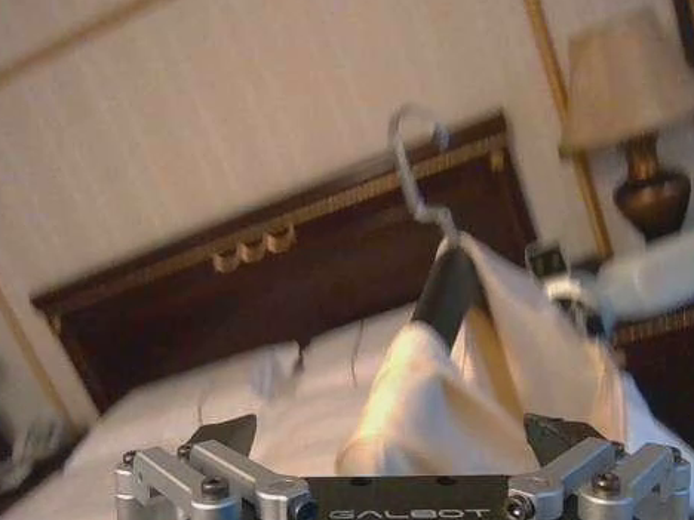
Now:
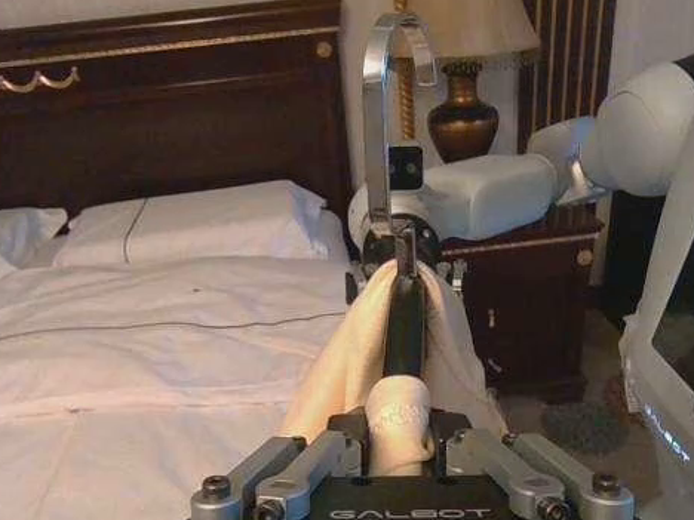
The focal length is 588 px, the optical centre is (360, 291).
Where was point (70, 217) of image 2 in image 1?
[302, 347]
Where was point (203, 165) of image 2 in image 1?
[407, 287]
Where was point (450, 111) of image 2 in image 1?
[634, 188]
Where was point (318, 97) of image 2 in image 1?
[499, 204]
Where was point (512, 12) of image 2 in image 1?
[677, 78]
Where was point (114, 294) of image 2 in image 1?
[355, 415]
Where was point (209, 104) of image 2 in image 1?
[404, 234]
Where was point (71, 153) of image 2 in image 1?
[298, 300]
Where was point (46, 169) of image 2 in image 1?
[280, 318]
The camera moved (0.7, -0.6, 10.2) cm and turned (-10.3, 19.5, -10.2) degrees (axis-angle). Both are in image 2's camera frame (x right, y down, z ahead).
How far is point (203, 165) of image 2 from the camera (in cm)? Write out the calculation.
In image 1: (407, 287)
Lens distortion: small
With the camera's turn undone = (407, 287) rotated by (10.3, -19.5, 10.2) degrees = (213, 168)
Disparity in x = 213 - 203 = 10 px
Pixels from centre = 213 - 360 = -147 px
Depth = (focal length * move right - pixels from centre * move ahead) / disparity = (588 * 0.7 - (-147) * 10.2) / 10 = (411.6 - (-1499.4)) / 10 = 1911 / 10 = 191.1 cm
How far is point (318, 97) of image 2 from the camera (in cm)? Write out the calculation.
In image 1: (499, 204)
Lens distortion: small
With the camera's turn undone = (499, 204) rotated by (10.3, -19.5, 10.2) degrees = (321, 104)
Disparity in y = 104 - 97 = 7 px, too small to triangulate
Depth ~ 185.1 cm
